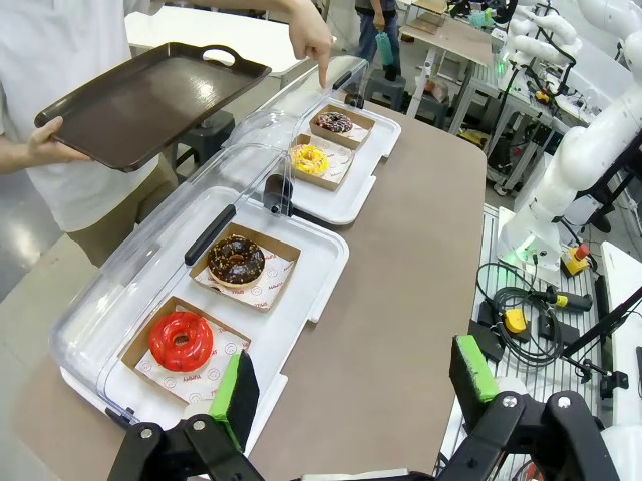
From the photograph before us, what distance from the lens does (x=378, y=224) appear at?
73.2 centimetres

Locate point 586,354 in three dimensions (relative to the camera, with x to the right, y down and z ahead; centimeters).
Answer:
(71.8, 29.4, 76.3)

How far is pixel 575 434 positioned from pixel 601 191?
2477mm

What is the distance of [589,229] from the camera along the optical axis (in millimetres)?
2356

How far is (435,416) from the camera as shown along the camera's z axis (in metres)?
0.50

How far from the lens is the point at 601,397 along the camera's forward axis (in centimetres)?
68.7

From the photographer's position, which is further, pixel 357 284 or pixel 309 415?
pixel 357 284

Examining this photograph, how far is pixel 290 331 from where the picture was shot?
1.785ft

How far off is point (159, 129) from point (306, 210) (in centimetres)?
30.7

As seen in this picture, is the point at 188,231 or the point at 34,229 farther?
the point at 34,229

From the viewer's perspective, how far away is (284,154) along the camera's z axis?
53.9 centimetres

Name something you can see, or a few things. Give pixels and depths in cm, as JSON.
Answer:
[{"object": "chocolate donut", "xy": [236, 260], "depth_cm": 57.3}, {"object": "yellow donut", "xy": [309, 158], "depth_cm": 77.9}, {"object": "red donut", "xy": [183, 341], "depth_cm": 48.9}]

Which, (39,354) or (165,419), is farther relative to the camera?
(39,354)

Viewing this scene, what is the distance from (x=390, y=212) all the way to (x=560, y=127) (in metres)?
1.90

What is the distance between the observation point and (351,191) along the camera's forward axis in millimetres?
768

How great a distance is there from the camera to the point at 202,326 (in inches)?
19.32

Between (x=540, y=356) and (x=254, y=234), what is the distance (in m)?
0.69

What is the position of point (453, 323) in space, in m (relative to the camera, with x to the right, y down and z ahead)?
(0.240, 0.140, 0.612)
